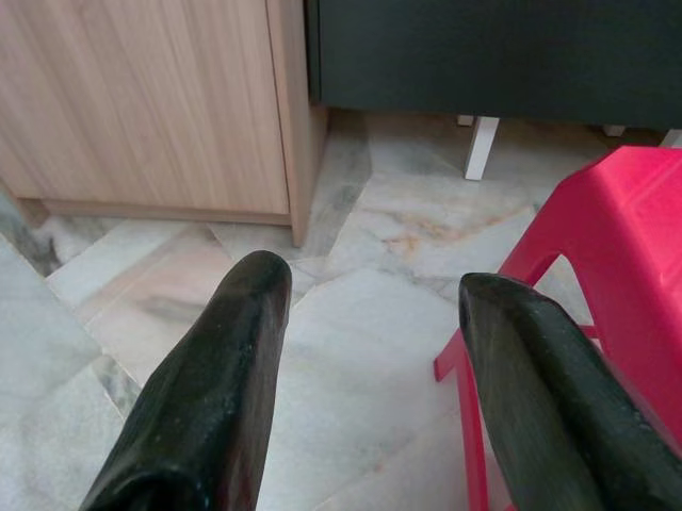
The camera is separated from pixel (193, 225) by 89 centimeters.
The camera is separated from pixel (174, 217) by 85 centimeters.
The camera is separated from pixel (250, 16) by 53 centimeters.
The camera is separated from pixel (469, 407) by 53 centimeters.
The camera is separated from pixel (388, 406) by 65 centimeters.
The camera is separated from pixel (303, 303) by 77 centimeters.
